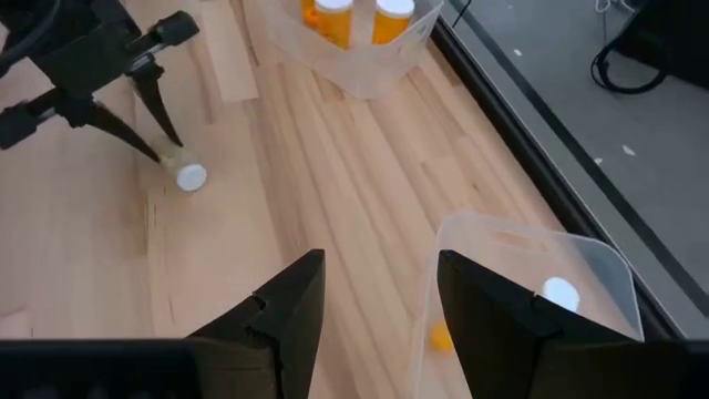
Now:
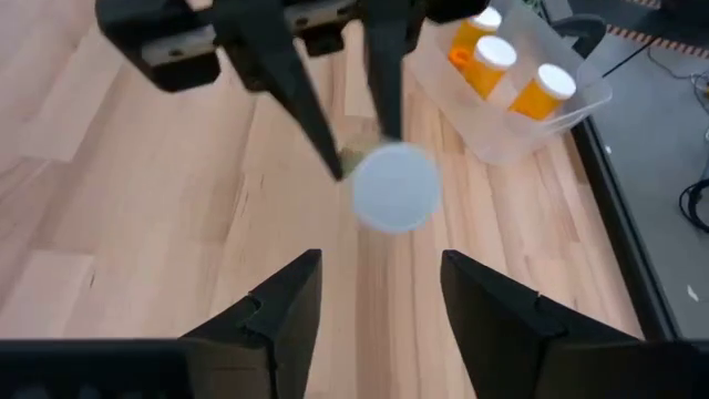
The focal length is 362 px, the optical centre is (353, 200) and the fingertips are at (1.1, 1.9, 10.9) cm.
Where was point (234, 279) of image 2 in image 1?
[164, 285]
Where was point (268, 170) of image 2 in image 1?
[167, 179]
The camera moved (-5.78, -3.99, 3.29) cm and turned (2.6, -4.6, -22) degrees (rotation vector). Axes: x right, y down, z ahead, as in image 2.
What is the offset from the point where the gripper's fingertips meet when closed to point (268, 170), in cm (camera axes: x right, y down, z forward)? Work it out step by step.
In image 1: (167, 179)
Lens distortion: small
Without the rotation = (167, 179) rotated by (-2.6, 4.6, 22) degrees = (220, 136)
Disparity in x = 220 - 268 = -48 px
Pixels from centre = 220 - 353 = -133 px
Depth = (focal length * move right - pixels from centre * move ahead) / disparity = (362 * (-5.78) - (-133) * 3.29) / (-48) = (-2092.36 - (-437.57)) / (-48) = -1654.79 / (-48) = 34.5 cm
Right of the camera = (x - centre x) * depth / focal length = (268 - 353) * 34.5 / 362 = -8.1 cm
Down from the camera = (y - centre y) * depth / focal length = (170 - 200) * 34.5 / 362 = -2.9 cm
From the fingertips = (right, down, depth) - fingertips = (-8.1, -2.9, 34.5) - (1.1, 1.9, 10.9) = (-9.2, -4.8, 23.6) cm
Between the fingers? no
